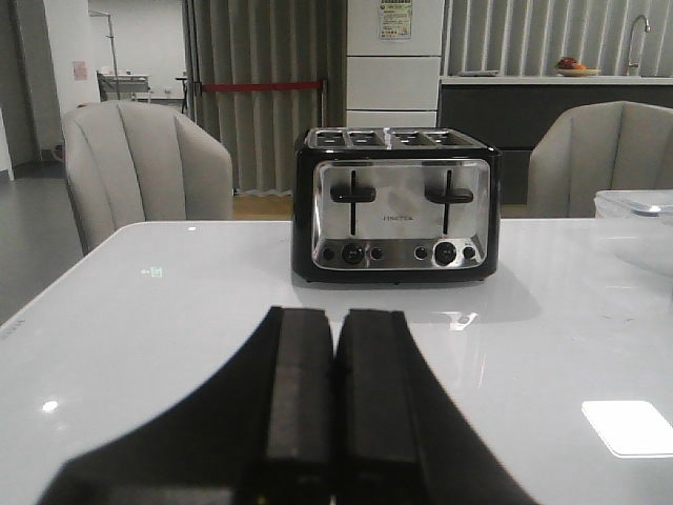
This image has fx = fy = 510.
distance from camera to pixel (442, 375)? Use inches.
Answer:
18.5 inches, roughly.
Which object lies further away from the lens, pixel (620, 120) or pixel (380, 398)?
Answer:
Pixel (620, 120) is the farther one.
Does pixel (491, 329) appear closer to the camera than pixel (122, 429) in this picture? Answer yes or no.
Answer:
no
